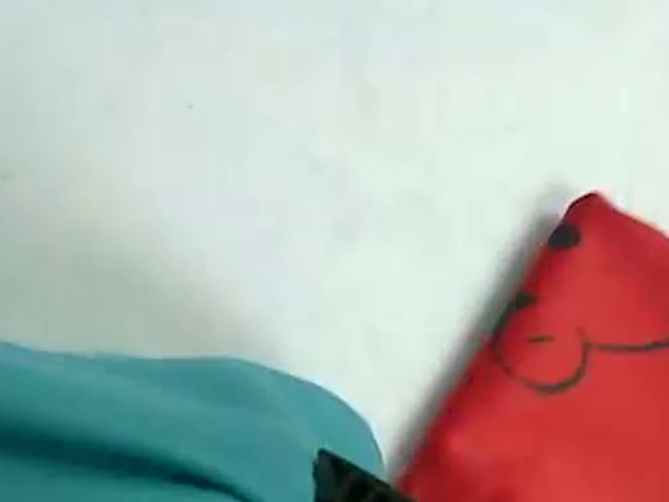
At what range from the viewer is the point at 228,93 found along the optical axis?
26.7 cm

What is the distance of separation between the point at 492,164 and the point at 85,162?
0.117 meters

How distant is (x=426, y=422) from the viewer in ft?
0.813

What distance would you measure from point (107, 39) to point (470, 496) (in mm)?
162

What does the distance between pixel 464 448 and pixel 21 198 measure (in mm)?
136

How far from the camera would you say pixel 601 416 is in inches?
9.46

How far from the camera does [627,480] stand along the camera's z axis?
9.27 inches

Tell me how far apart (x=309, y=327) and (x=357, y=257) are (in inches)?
0.99

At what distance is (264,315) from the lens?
250 mm

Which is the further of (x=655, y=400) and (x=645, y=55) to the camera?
(x=645, y=55)

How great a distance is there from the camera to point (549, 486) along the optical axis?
0.756 ft

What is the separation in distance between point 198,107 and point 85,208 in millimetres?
43

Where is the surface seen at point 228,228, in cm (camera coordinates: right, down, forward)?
(-2.9, -0.6, 25.5)

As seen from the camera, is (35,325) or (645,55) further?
(645,55)

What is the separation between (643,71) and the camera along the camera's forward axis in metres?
0.292

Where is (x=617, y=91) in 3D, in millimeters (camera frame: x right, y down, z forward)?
(88, -49, 289)

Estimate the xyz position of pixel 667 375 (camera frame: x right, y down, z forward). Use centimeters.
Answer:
(9.1, 3.4, 24.6)

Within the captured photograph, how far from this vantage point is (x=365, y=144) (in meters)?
0.270

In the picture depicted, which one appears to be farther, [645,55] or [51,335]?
[645,55]

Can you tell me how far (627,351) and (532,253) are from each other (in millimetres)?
41

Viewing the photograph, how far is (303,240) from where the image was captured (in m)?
0.258
